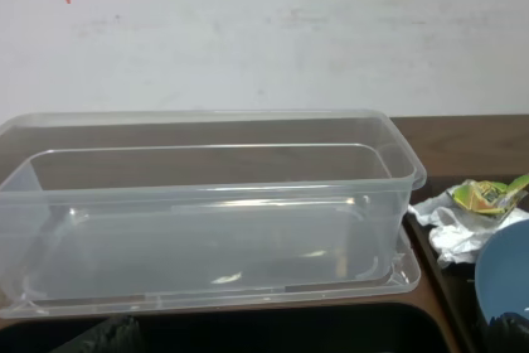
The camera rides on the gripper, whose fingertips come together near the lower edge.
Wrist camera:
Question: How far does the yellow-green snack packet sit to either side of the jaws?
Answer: 14.9cm to the right

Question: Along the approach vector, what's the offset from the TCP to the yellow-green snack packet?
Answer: 24.7cm

